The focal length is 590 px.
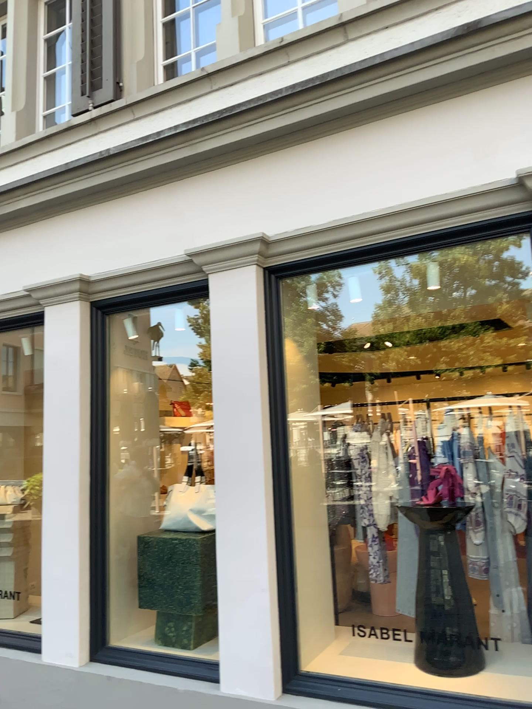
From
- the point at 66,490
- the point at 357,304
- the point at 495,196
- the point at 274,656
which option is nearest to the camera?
the point at 495,196

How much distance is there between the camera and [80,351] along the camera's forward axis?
3.70m

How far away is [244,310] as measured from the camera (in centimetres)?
316

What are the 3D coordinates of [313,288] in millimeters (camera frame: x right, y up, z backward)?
(304, 426, -3902)

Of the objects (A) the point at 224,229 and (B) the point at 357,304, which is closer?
(A) the point at 224,229

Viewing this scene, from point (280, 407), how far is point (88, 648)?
6.11 ft

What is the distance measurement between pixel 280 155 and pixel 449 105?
89 centimetres

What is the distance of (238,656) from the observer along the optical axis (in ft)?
9.72

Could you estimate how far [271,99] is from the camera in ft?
9.82

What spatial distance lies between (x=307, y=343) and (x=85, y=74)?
2349 mm

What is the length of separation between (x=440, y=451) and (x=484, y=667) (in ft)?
4.10

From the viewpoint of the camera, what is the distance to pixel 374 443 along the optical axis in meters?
3.85

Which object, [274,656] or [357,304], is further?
[357,304]

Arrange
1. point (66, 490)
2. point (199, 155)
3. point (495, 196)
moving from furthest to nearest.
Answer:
point (66, 490)
point (199, 155)
point (495, 196)

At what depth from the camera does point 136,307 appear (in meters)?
3.84

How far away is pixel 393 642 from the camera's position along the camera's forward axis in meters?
3.33

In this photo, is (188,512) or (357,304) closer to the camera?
(188,512)

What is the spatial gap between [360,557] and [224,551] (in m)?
1.13

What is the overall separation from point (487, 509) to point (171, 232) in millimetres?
2507

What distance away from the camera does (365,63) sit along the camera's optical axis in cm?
278

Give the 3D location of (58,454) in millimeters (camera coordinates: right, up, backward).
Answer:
(-1280, -623, -3615)

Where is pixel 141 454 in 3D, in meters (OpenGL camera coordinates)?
(-0.85, -0.69, -3.98)

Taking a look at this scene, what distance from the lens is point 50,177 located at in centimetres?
373
